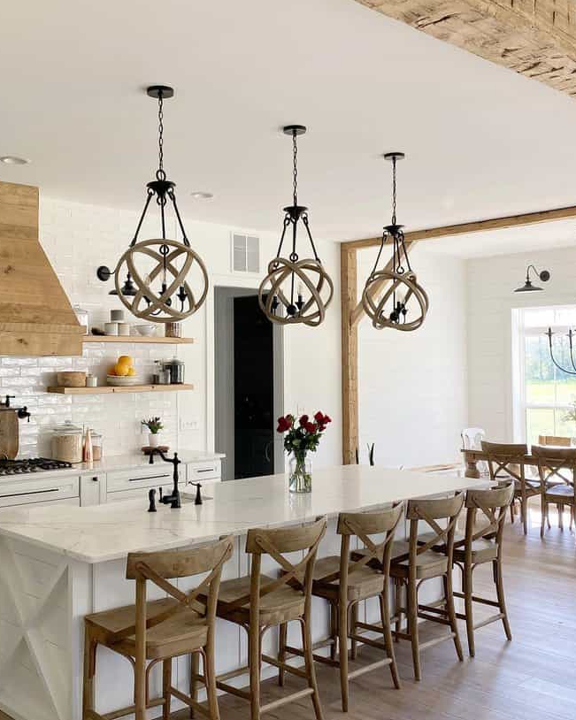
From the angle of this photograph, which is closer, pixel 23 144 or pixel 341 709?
pixel 341 709

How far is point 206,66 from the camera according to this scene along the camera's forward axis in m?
3.44

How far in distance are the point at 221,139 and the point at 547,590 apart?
3730 millimetres

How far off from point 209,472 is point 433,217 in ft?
9.60

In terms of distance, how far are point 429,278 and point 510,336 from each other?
47.8 inches

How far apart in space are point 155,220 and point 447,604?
3.86 m

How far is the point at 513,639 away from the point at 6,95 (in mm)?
3961

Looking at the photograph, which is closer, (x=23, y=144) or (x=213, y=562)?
(x=213, y=562)

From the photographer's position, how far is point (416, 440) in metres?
9.68

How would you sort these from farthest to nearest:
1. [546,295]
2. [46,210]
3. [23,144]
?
[546,295] → [46,210] → [23,144]

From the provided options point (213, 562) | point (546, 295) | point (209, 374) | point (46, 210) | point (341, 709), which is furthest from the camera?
point (546, 295)

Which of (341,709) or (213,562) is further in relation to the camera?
(341,709)

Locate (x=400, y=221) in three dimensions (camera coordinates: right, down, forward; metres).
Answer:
(1.00, -1.24, 7.29)

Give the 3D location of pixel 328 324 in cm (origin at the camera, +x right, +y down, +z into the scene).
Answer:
(42, -37, 846)

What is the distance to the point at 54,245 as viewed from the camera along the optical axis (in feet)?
20.1

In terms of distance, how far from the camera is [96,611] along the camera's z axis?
11.3 feet

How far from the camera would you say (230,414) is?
30.3 feet

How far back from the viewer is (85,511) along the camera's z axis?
404 centimetres

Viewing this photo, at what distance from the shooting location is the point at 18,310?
546cm

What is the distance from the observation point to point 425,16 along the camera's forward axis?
7.76 feet

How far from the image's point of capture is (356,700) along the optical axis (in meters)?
3.94

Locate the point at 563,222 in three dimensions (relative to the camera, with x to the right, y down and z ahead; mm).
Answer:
(2564, -1287, 7694)

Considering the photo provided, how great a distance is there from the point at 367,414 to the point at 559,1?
6526mm
